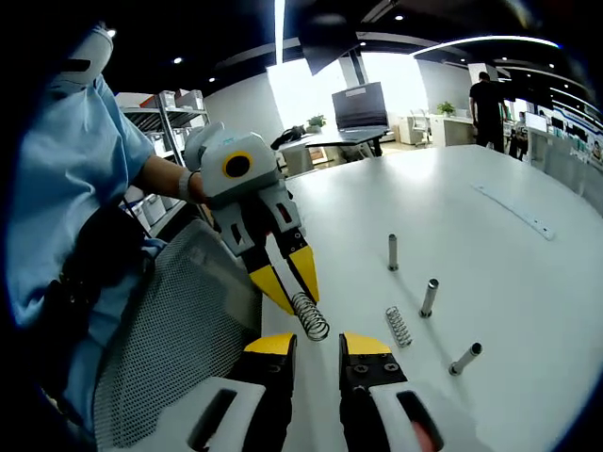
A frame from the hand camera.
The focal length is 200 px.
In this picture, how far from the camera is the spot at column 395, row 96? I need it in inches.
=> 124.8
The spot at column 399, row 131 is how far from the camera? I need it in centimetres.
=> 370.0
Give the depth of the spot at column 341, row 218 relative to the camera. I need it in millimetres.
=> 434
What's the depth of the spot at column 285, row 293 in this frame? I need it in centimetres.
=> 16.0
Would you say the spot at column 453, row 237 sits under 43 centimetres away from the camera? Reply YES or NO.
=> YES
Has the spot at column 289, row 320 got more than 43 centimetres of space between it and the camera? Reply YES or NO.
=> NO
